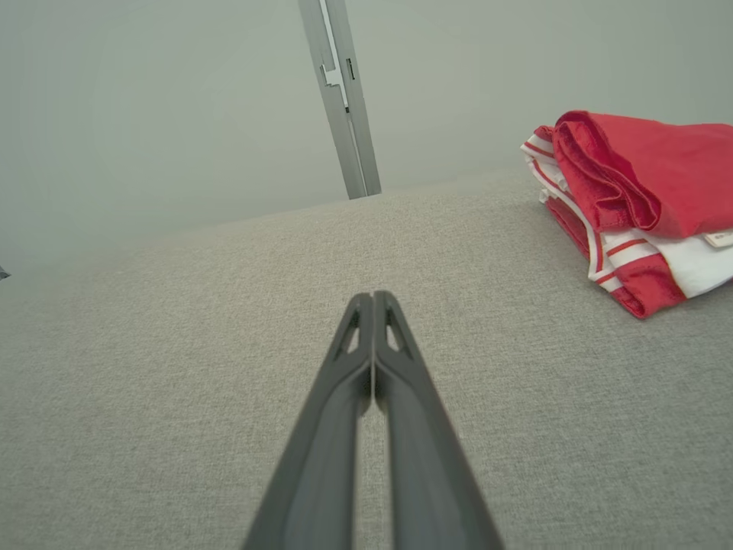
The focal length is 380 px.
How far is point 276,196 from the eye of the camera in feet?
2.50

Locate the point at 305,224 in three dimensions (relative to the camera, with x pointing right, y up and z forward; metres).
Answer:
(-0.071, 0.058, 0.434)

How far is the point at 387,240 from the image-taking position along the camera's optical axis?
0.36 meters

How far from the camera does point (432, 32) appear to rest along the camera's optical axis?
59.0cm

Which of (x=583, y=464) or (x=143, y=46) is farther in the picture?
(x=143, y=46)

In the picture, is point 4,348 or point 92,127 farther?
point 92,127

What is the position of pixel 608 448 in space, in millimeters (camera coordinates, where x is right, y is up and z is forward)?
(118, -85, 183)

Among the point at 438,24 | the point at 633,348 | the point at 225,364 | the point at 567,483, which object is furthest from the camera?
the point at 438,24

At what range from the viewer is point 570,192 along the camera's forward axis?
276mm

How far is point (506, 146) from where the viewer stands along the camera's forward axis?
68.8cm

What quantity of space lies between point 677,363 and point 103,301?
1.583 ft

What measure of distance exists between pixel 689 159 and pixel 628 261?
3.83 inches

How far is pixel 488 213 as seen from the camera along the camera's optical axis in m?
0.37

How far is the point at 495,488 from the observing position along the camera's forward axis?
180 millimetres

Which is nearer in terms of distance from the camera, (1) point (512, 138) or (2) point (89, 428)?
(2) point (89, 428)

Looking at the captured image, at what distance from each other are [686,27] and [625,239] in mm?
571

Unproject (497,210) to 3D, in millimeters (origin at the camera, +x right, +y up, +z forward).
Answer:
(127, 63, 368)

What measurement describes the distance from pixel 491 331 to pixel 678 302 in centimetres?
11.7

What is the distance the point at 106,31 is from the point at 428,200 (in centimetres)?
61.7

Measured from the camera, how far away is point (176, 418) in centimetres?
24.4

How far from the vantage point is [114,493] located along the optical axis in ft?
0.70

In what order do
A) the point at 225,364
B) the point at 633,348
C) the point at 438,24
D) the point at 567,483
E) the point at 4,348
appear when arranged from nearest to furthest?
the point at 567,483
the point at 633,348
the point at 225,364
the point at 4,348
the point at 438,24

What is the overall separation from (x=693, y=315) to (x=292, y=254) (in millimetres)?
314
